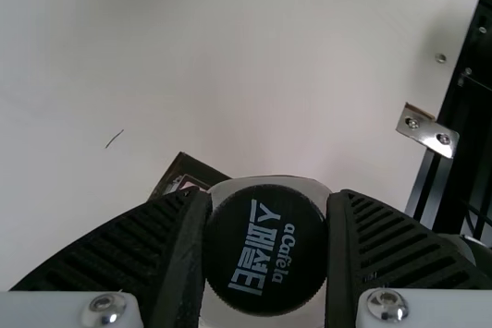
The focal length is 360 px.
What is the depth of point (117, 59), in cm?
34.3
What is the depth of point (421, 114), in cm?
39.4
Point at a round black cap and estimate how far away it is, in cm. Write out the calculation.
Position in the image: (266, 233)
Endpoints: (265, 185), (265, 315)
Apparent span = 315 - 185 = 130 px
Physical span ≈ 3.8 cm
Depth = focal length × physical span / apparent span = 360 × 3.8 / 130 = 10.5 cm
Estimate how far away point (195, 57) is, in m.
0.359
